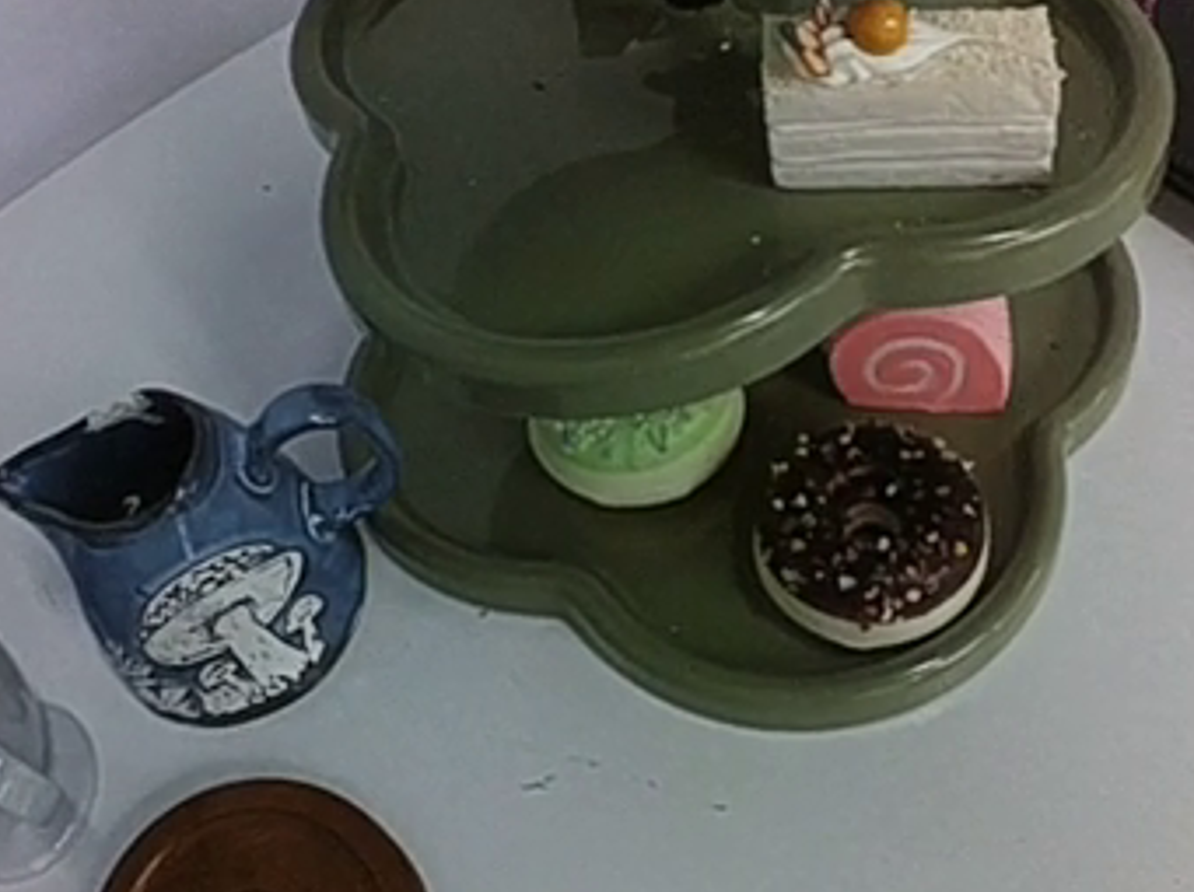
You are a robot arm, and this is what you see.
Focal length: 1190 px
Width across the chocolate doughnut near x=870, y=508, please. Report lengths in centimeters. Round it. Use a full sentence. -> The physical width of the chocolate doughnut near x=870, y=508 comes out to 7 centimeters.
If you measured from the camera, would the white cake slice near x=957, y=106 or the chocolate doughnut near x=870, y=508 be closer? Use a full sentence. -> Of the two, the white cake slice near x=957, y=106 and the chocolate doughnut near x=870, y=508, the one nearest the camera is the white cake slice.
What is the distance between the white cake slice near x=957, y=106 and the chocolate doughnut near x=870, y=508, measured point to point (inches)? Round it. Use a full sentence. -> Between the white cake slice near x=957, y=106 and the chocolate doughnut near x=870, y=508, the distance is 5 inches.
